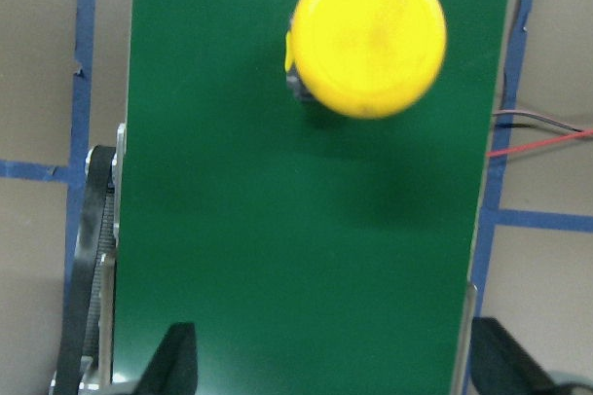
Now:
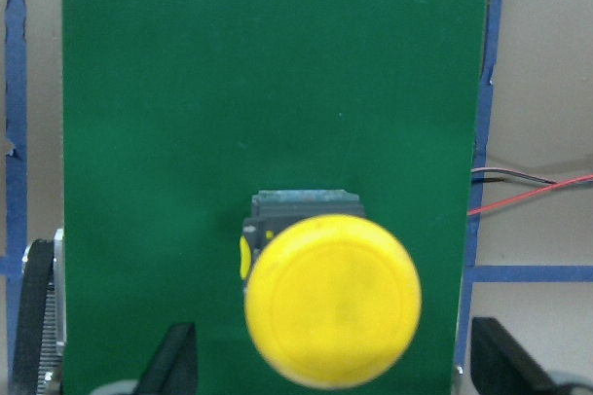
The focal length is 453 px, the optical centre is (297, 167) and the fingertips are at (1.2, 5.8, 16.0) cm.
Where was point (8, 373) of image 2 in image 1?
[65, 271]
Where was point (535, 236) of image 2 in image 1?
[559, 184]
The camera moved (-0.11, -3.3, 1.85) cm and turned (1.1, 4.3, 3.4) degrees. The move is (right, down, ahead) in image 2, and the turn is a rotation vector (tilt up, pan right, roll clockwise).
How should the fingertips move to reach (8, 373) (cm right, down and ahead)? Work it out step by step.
In image 1: (65, 271)
Lens distortion: small
Without the rotation = (65, 271) rotated by (-1.1, -4.3, -3.4) degrees = (26, 300)
Shift in y = 300 - 373 = -73 px
Pixels from centre = 300 - 167 = 133 px
Depth = (focal length * move down - pixels from centre * move ahead) / shift = (453 * (-3.3) - 133 * 1.85) / (-73) = (-1494.9 - 246.05) / (-73) = -1740.95 / (-73) = 23.8 cm
Right of the camera = (x - centre x) * depth / focal length = (8 - 297) * 23.8 / 453 = -15.2 cm
Down from the camera = (y - centre y) * depth / focal length = (373 - 167) * 23.8 / 453 = 10.8 cm
From the fingertips = (right, down, depth) - fingertips = (-15.2, 10.8, 23.8) - (1.2, 5.8, 16.0) = (-16.4, 5.0, 7.8) cm
Is that point where the fingertips would close? no
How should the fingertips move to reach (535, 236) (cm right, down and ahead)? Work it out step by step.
In image 1: (559, 184)
Lens distortion: small
Without the rotation = (559, 184) rotated by (-1.1, -4.3, -3.4) degrees = (516, 178)
Shift in y = 178 - 236 = -58 px
Pixels from centre = 178 - 167 = 11 px
Depth = (focal length * move down - pixels from centre * move ahead) / shift = (453 * (-3.3) - 11 * 1.85) / (-58) = (-1494.9 - 20.35) / (-58) = -1515.25 / (-58) = 26.1 cm
Right of the camera = (x - centre x) * depth / focal length = (535 - 297) * 26.1 / 453 = 13.7 cm
Down from the camera = (y - centre y) * depth / focal length = (236 - 167) * 26.1 / 453 = 4.0 cm
From the fingertips = (right, down, depth) - fingertips = (13.7, 4.0, 26.1) - (1.2, 5.8, 16.0) = (12.5, -1.8, 10.1) cm
Is that point where the fingertips would close? no
